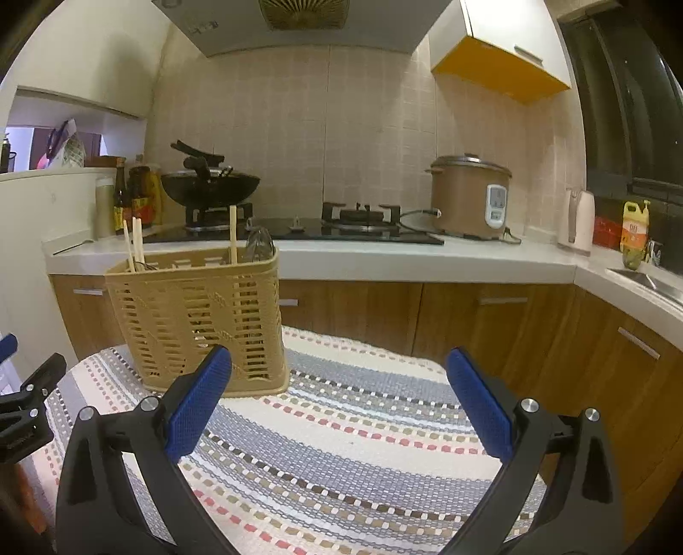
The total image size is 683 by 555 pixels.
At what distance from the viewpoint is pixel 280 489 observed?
14.7cm

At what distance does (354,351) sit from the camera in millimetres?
329

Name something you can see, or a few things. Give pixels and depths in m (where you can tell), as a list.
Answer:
- tan slotted plastic utensil basket (197, 316): 0.209 m
- brown rice cooker (470, 197): 0.665 m
- kitchen counter (384, 256): 0.432 m
- sink (649, 279)
- striped woven cloth (342, 436): 0.203 m

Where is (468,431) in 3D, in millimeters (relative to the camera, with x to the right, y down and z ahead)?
(120, 145, 194)

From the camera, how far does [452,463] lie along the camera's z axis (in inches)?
6.45

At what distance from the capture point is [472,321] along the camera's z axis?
0.504 metres

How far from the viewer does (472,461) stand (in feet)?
0.531

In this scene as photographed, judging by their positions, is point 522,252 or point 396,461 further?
point 522,252

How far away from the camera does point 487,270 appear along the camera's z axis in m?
0.455

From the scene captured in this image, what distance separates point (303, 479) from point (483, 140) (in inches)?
49.32

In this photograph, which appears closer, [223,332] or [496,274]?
[223,332]

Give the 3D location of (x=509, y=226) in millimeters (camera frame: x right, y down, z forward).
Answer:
(797, -238, 1035)

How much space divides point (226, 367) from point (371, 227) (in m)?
0.588

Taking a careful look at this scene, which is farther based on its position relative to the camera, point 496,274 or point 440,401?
point 496,274

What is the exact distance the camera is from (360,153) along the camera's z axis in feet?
3.018

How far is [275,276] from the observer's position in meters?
0.221

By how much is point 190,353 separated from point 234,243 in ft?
0.403

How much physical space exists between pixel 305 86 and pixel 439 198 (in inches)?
26.49
